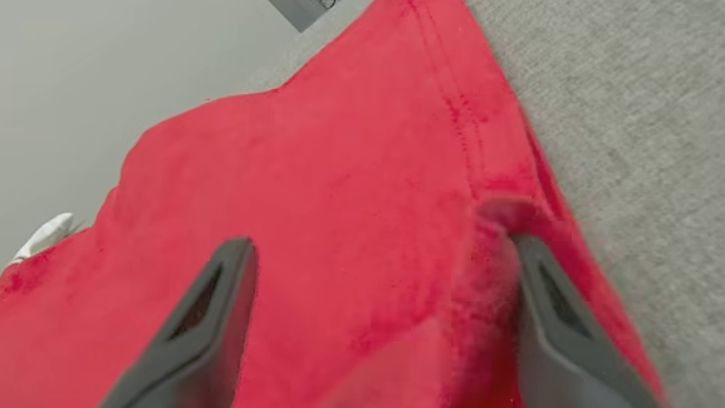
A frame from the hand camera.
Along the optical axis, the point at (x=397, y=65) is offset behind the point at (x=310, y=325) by 54 millimeters.
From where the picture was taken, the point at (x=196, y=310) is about 90 millimeters away.
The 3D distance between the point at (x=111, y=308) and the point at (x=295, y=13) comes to 436 millimeters.
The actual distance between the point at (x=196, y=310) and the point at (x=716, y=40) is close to 121 millimeters.
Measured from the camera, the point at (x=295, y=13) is 604 millimeters away.
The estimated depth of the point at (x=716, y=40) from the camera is 133 millimeters.
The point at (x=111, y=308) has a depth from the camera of 232 millimeters.
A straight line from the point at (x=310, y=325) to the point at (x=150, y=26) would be 517 millimeters long.
